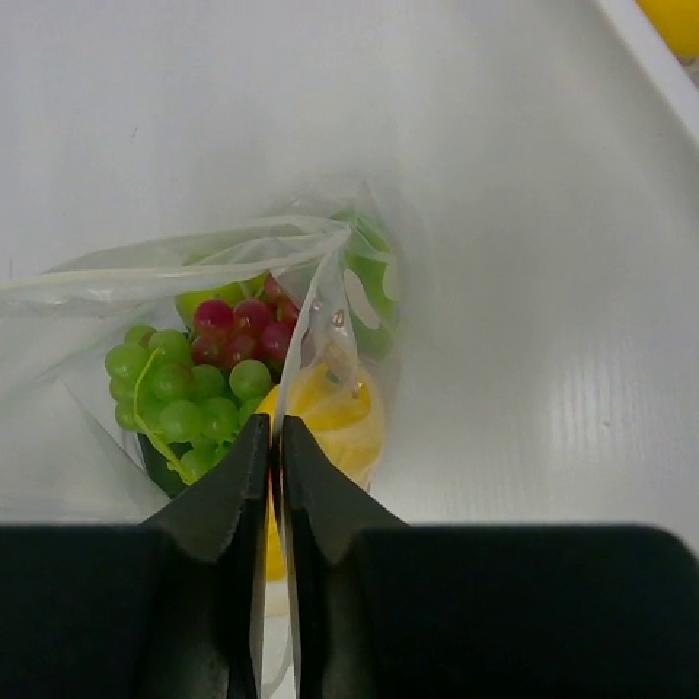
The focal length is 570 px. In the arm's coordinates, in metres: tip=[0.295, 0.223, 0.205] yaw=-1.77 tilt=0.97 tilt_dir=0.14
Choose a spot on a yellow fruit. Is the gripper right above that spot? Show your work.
Yellow fruit: pixel (698, 28)
Where the gripper would land: (428, 395)
Gap right in the image ≈ 0.118 m
Gap up in the image ≈ 0.146 m
Image right, in the arm's axes = (cos(yaw), sin(yaw)) = (cos(-1.77), sin(-1.77)) = (-0.198, -0.980)
Image up, in the arm's axes = (-sin(yaw), cos(yaw)) = (0.980, -0.198)
Move = gap right * image right + gap up * image up = 0.118 * (-0.198, -0.980) + 0.146 * (0.980, -0.198) = (0.120, -0.145) m
Target = tip + move = (0.295, 0.223) + (0.120, -0.145) = (0.415, 0.078) m
Length of the move = sqrt(0.120^2 + (-0.145)^2) = 0.188 m
Lined up (within 0.02 m)? 0.188 >= 0.02, so no
